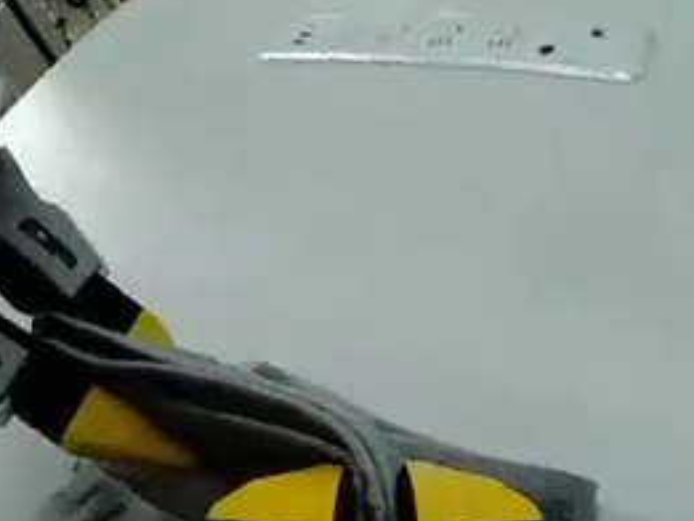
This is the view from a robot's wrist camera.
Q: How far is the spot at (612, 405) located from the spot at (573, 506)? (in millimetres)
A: About 40 mm.
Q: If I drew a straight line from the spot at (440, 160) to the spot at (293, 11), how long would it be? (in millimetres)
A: About 263 mm.
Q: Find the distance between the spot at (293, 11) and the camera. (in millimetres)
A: About 458 mm.
